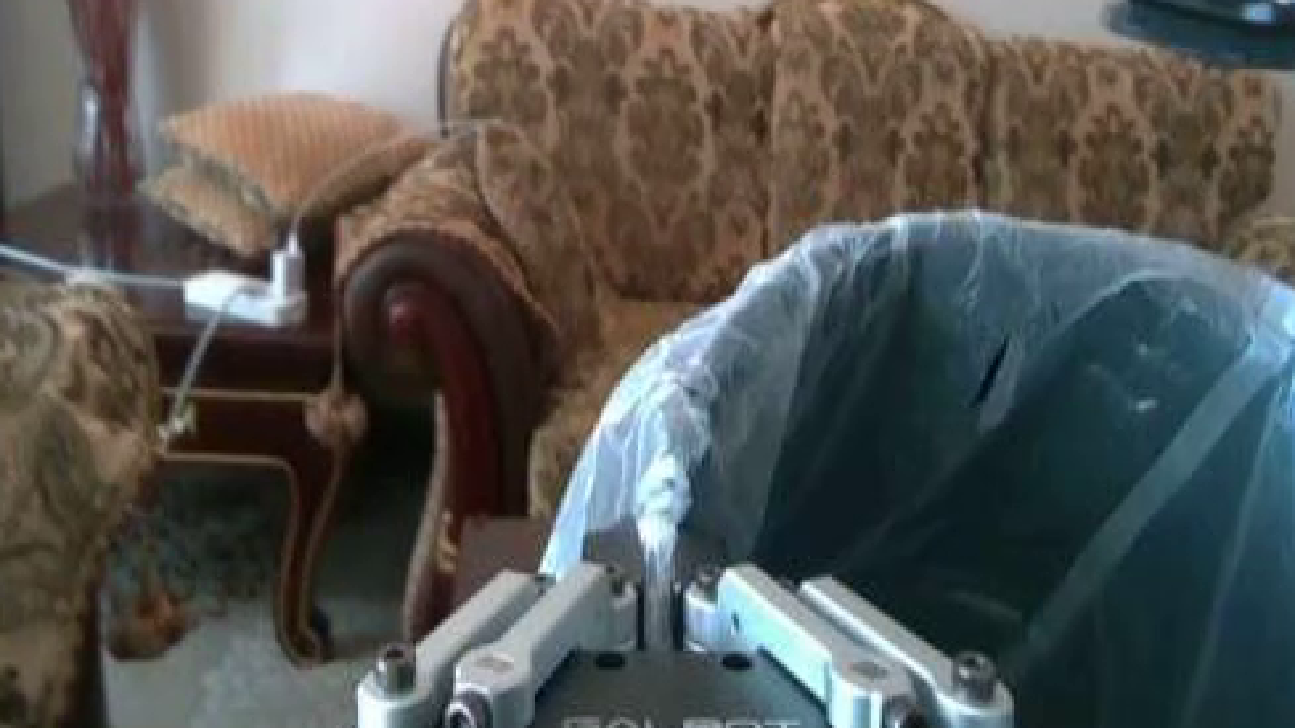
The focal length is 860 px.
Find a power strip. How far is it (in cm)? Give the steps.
Position in the image: (223, 292)
Endpoints: (183, 286), (305, 310)
Span in pixels = sqrt((305 - 183)**2 + (310 - 286)**2) = 124 px
Physical span ~ 23.0 cm
Distance from the camera = focal length * physical span / span in pixels = 860 * 23.0 / 124 = 159.5 cm
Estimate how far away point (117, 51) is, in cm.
199.6
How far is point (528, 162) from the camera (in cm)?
153.1
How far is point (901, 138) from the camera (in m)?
2.06
